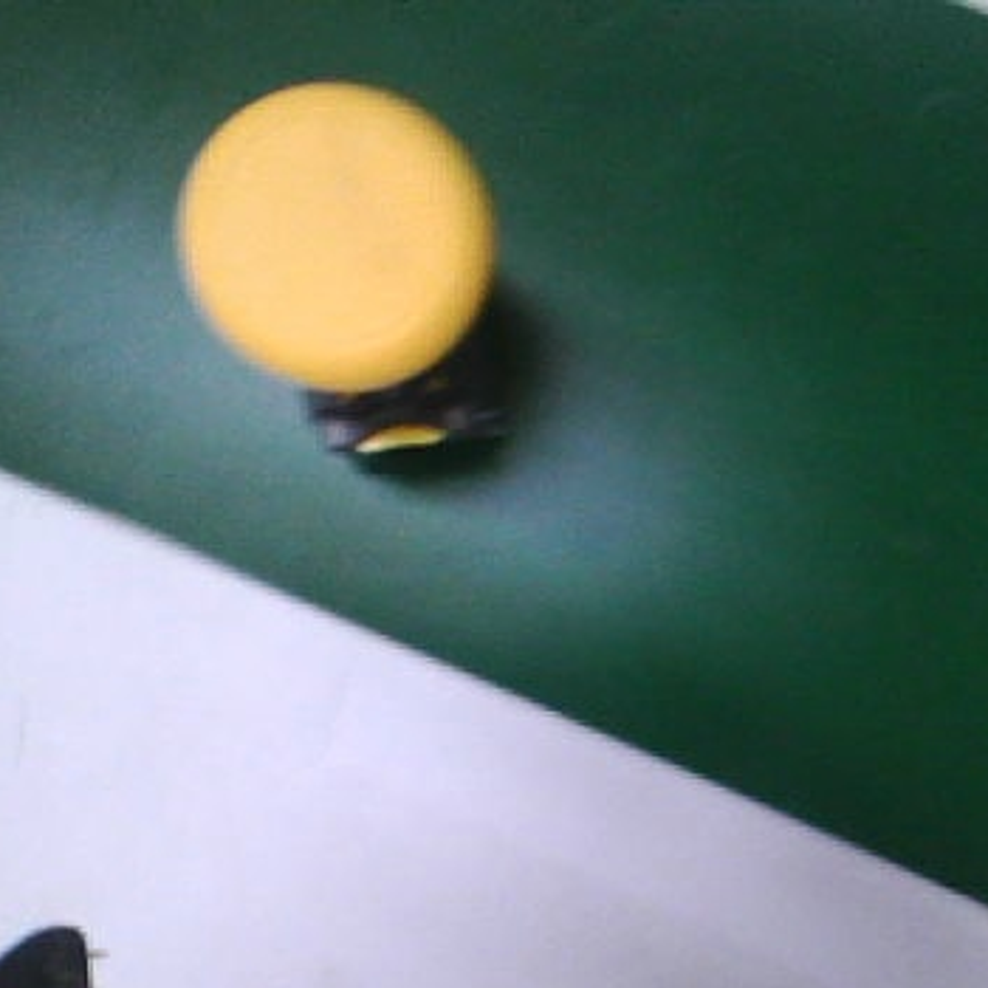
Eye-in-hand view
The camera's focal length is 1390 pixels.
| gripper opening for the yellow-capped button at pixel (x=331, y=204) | 4.0 cm |
